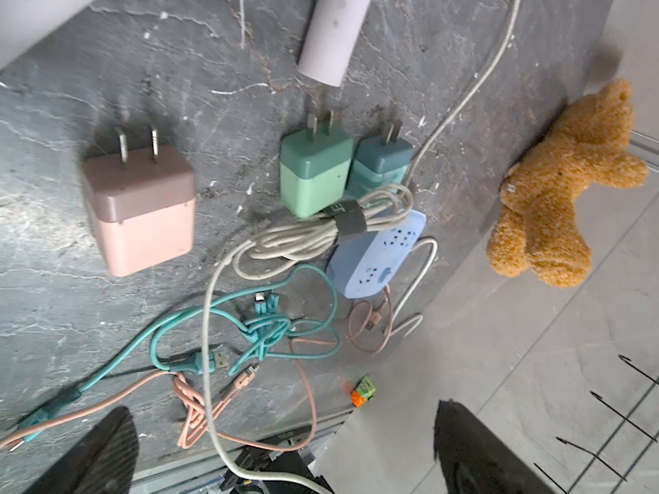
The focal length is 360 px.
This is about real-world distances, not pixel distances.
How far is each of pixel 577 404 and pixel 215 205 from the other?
29.77 inches

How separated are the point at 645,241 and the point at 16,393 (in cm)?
92.2

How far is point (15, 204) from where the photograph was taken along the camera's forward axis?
0.127m

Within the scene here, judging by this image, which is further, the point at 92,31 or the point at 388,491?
the point at 388,491

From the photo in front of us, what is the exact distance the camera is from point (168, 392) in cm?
27.6

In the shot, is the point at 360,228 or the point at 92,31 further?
the point at 360,228

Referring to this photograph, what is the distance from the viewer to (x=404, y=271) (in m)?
0.532

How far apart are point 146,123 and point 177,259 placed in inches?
3.25

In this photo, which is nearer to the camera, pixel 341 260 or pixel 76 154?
pixel 76 154

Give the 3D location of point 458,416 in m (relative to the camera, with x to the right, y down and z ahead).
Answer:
(0.029, 0.037, 0.092)

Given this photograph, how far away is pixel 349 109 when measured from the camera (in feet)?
0.793

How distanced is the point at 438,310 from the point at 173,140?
74.9 centimetres

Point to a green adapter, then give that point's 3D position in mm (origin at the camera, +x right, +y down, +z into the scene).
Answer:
(311, 167), at (-12, -43, 205)

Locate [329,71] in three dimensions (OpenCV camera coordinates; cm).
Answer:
(-0.1, -8.4, 18.0)

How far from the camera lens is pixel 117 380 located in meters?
0.226

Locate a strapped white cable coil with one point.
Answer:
[329,229]

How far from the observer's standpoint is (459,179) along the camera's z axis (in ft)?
1.562

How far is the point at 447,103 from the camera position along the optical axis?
0.337 meters

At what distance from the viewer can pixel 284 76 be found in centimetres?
18.8
